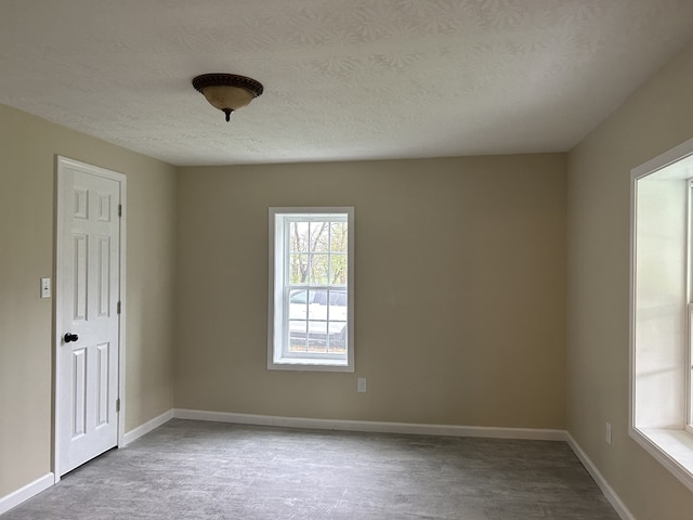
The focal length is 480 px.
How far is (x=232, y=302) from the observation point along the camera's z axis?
4.48 metres

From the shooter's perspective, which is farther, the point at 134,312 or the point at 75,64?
the point at 134,312

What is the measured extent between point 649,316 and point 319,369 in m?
2.63

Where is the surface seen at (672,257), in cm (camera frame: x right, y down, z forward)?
(170, -1, 253)

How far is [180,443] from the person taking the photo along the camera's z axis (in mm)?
3896

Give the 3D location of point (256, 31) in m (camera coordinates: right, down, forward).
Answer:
(-0.35, -0.88, 1.88)

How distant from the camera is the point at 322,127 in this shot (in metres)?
3.23

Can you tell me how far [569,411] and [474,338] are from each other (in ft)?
2.99

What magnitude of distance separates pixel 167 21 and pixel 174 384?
3.59 meters

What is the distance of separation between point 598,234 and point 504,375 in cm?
146

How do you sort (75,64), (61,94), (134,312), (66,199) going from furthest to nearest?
(134,312) → (66,199) → (61,94) → (75,64)

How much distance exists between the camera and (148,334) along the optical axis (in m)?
4.20

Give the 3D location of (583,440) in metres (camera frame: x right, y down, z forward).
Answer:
(1.71, 1.30, 3.51)

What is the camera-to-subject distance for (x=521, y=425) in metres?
4.02

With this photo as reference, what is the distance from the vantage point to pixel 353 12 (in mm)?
1729

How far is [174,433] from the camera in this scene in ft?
13.5

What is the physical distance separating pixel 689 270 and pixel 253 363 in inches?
133

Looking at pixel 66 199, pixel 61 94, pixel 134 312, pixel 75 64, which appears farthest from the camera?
pixel 134 312

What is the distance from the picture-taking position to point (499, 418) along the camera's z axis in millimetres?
4047

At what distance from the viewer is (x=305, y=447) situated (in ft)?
12.5

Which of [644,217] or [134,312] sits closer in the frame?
[644,217]

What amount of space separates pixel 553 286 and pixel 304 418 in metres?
2.42

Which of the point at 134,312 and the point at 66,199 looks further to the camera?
the point at 134,312
